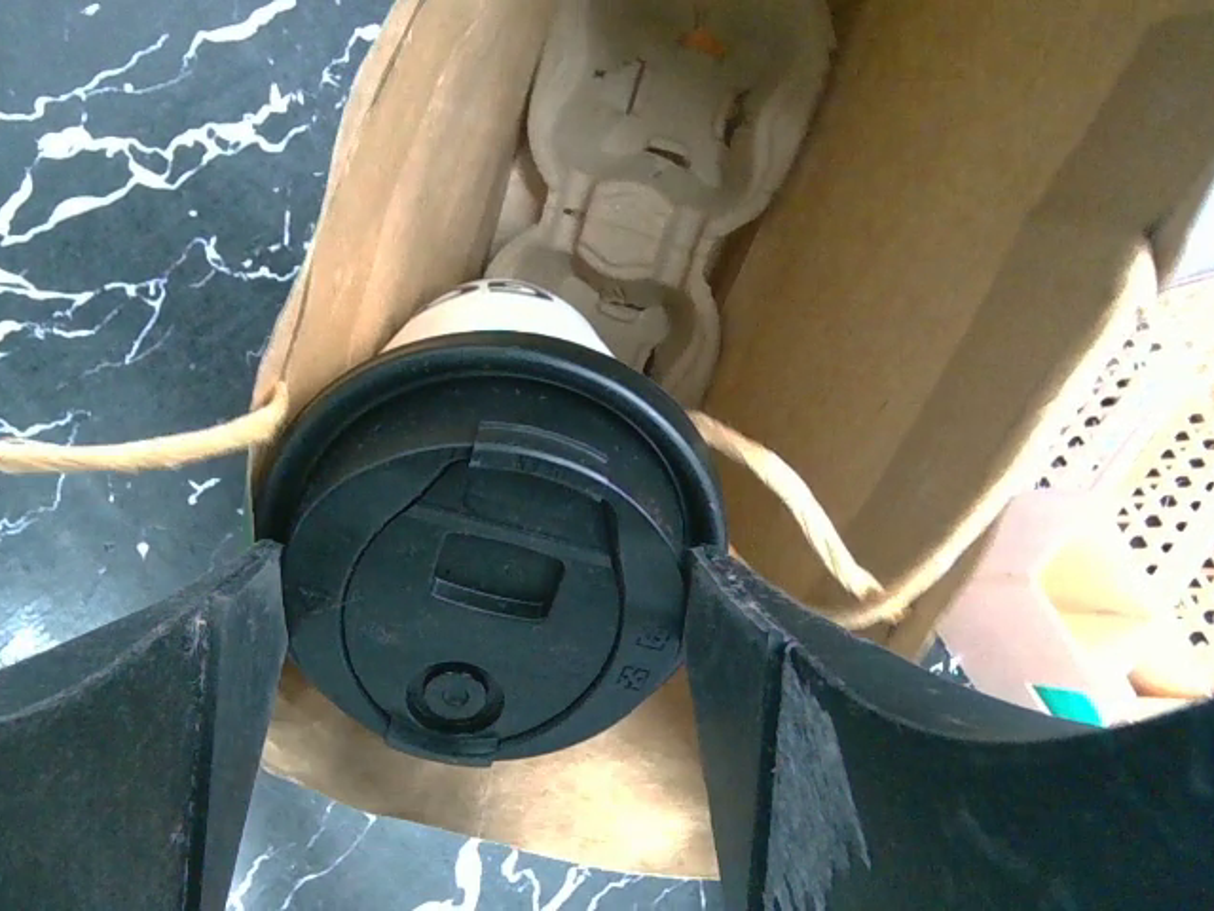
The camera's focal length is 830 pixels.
- open gripper how much for the black lid at x=488, y=498? [centimeters]
- About 7.5cm.
